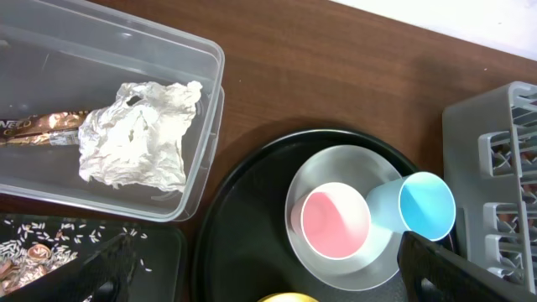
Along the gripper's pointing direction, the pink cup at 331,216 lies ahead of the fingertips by 16.5 cm.
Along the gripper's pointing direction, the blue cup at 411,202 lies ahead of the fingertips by 21.1 cm.
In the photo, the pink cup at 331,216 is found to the right of the gripper.
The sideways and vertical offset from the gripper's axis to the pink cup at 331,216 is 6.8 cm right and 12.2 cm down.
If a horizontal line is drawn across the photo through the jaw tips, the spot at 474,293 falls below it.
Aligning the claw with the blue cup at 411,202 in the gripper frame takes 18.1 cm right and 13.8 cm down.
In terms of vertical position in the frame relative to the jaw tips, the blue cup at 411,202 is further up.
